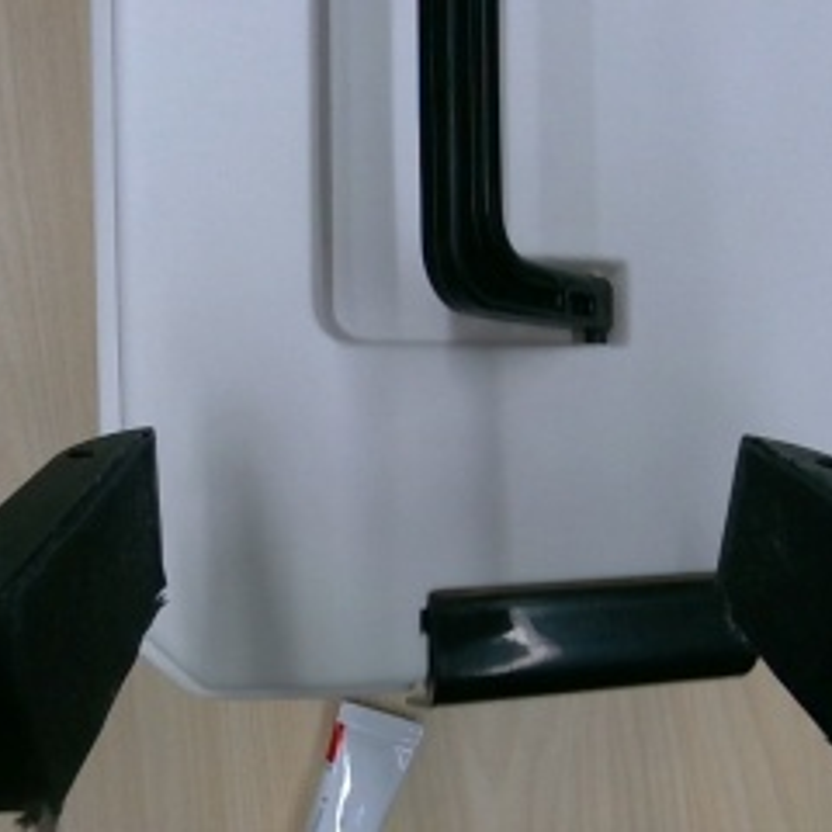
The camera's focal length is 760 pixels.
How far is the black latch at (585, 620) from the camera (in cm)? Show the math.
Real size ≈ 2.1 cm
Edge pixels: (582, 584), (591, 688)
Apparent size = √((591 − 582)² + (688 − 584)²) = 104 px
Distance from the camera = focal length × real size ÷ apparent size = 760 × 2.1 ÷ 104 = 15.3 cm
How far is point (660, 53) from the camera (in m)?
0.143
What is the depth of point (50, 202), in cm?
25.8
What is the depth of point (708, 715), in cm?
31.0
